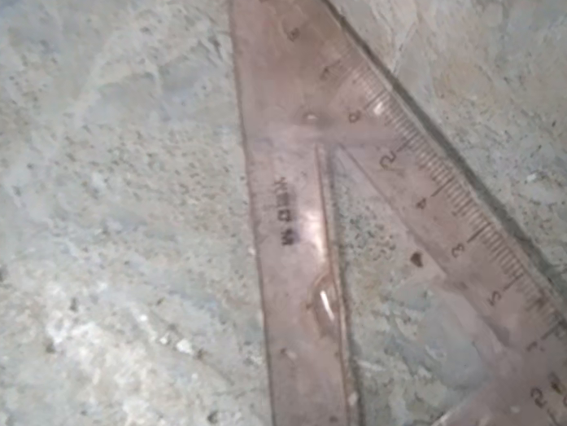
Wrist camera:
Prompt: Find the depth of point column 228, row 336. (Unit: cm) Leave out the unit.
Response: 11.0

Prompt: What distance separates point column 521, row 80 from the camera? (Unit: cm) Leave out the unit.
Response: 10.3

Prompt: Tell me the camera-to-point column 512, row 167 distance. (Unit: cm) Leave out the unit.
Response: 10.2

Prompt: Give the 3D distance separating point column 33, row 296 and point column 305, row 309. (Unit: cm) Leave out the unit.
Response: 5.0

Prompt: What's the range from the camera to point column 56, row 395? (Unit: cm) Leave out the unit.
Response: 11.5

